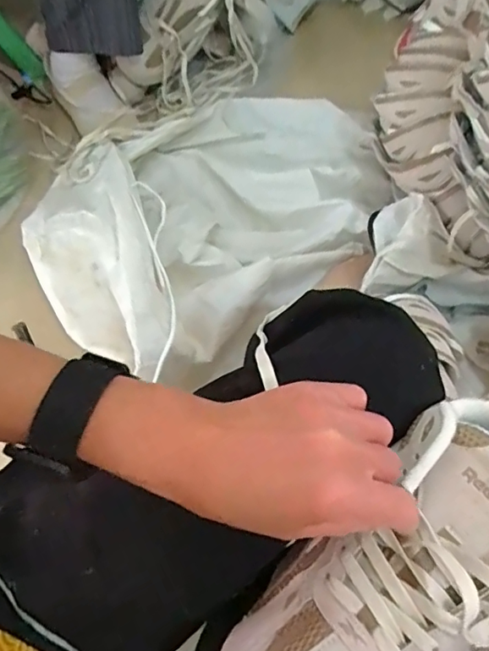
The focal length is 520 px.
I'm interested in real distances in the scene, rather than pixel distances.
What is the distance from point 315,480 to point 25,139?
0.846m

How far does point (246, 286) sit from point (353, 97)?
0.631 metres

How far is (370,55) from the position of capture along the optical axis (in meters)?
1.050

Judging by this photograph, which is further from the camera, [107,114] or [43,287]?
[107,114]

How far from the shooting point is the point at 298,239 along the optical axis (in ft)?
2.534

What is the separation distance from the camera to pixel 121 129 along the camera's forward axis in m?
0.863

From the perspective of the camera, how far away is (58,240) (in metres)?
0.709

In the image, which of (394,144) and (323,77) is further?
(323,77)

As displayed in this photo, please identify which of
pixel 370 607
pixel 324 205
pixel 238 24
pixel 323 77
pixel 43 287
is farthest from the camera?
pixel 323 77

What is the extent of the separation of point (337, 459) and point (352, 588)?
0.299ft

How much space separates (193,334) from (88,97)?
54.0cm

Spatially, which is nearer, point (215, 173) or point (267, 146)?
point (215, 173)

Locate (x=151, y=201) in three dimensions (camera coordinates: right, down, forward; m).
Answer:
(-0.145, -0.192, 0.812)

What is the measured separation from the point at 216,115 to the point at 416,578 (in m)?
0.790

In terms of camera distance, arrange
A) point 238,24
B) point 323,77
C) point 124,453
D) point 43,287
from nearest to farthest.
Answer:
point 124,453 → point 43,287 → point 238,24 → point 323,77

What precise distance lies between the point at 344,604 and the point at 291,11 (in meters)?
1.042

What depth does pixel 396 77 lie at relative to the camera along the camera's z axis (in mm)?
725

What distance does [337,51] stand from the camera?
1.049m

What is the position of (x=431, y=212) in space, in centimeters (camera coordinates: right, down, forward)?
(24.6, -14.9, 68.8)

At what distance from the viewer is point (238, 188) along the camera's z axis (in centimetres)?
78.7

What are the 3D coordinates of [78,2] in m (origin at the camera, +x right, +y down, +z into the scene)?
(-0.253, -0.491, 0.796)

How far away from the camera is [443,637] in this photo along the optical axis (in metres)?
0.247

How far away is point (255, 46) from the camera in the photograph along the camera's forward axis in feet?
2.951
